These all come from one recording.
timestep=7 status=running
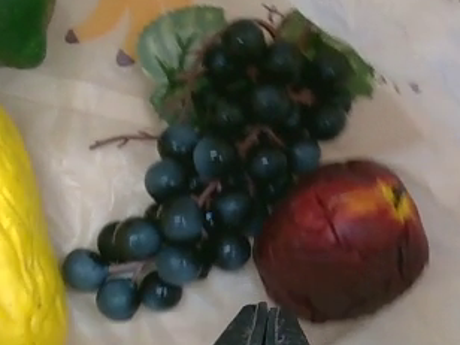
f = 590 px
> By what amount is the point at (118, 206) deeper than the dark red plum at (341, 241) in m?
~0.050m
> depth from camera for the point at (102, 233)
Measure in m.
~0.255m
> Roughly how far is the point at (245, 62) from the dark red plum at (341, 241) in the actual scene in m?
~0.089m
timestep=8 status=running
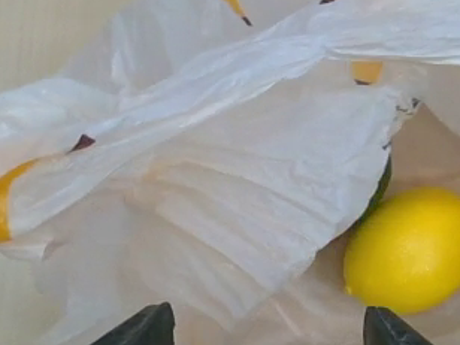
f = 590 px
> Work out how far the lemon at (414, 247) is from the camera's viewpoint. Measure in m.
~0.300m
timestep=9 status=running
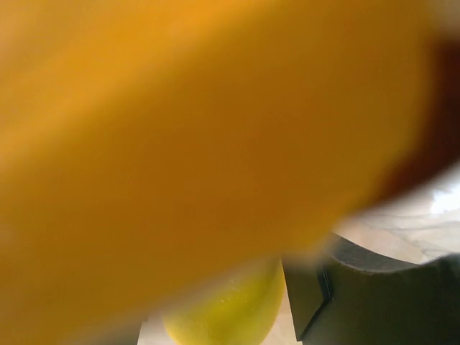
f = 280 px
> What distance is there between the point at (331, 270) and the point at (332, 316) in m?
~0.011m
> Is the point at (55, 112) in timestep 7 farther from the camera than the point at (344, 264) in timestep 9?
yep
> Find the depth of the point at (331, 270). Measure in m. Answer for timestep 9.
~0.069m
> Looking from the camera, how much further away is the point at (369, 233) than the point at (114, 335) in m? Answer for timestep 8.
~0.191m
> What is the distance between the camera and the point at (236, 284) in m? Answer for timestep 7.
~0.262m
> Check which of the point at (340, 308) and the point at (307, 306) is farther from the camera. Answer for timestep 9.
the point at (307, 306)
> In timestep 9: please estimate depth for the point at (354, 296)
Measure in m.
~0.056m
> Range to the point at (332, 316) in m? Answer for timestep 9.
~0.068m
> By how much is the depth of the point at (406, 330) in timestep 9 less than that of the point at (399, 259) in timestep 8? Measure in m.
0.256m
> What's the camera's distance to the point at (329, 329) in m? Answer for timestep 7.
~0.255m
